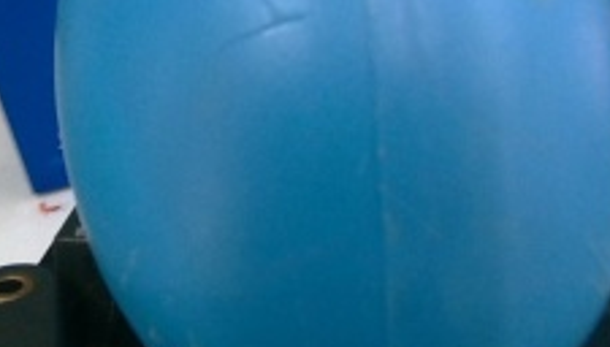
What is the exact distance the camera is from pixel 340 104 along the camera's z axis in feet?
0.162

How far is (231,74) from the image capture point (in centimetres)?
4.9

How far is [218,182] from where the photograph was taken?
52 mm

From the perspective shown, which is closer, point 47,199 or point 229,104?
point 229,104

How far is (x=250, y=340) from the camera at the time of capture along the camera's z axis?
5.5 centimetres

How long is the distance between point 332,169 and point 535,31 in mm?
22

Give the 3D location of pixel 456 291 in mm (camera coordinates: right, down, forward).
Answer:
(14, 11, 55)

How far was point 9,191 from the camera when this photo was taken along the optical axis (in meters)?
0.279

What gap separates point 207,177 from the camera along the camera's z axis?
52mm

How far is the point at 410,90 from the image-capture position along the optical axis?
50 millimetres

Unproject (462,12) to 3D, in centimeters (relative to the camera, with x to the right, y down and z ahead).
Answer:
(1.3, -1.4, 5.1)

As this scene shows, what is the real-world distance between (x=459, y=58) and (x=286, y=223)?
20 millimetres

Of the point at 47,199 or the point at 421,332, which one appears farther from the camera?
the point at 47,199

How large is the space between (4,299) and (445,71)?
56 mm

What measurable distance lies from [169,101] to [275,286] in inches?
0.75

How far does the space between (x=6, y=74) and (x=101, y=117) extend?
0.208 metres

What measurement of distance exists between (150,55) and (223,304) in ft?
0.078

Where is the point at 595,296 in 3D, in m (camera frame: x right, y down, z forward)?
(0.030, 0.013, 0.064)

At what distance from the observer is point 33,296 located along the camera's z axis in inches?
2.70

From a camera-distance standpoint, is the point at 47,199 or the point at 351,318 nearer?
the point at 351,318

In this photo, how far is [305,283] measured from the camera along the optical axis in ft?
0.174
